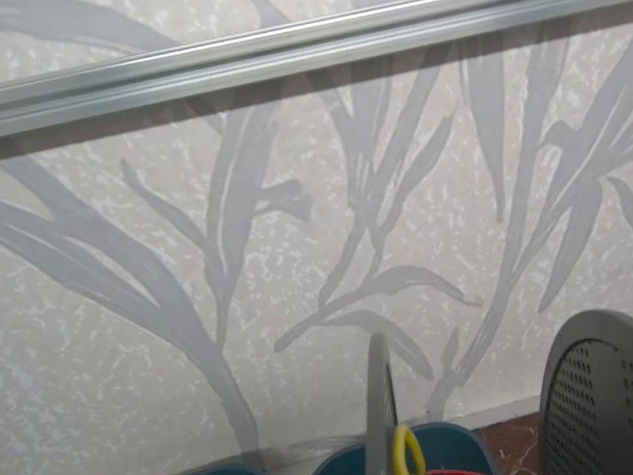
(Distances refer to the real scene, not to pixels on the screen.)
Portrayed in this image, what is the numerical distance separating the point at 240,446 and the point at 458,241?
312mm

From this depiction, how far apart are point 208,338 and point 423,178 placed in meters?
0.25

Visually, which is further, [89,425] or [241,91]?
[89,425]

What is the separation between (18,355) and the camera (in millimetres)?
523

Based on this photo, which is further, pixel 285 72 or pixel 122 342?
pixel 122 342

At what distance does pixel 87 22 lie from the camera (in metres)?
0.42

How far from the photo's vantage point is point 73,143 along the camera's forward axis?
0.45m

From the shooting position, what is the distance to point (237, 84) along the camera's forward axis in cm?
39.6

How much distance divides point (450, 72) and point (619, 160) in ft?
0.62

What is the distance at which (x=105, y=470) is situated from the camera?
584mm

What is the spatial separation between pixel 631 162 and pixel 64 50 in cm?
49.0

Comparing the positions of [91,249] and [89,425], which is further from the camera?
[89,425]

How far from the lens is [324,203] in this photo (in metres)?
0.48

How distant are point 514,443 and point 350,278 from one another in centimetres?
23.0

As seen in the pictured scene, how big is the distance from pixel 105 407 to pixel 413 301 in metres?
0.32

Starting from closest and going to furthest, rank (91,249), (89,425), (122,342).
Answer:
(91,249), (122,342), (89,425)

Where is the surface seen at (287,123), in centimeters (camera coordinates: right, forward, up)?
(-2.0, 45.2, 8.7)

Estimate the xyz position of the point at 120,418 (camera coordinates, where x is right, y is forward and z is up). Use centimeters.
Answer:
(-19.1, 55.9, -17.1)

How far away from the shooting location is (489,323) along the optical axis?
0.54m

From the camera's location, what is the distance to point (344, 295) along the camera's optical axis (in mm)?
518

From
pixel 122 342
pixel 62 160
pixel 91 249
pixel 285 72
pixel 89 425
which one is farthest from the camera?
pixel 89 425

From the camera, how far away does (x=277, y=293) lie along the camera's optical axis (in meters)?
0.52

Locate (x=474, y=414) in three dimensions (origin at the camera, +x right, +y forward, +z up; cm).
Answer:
(18.2, 57.4, -18.9)
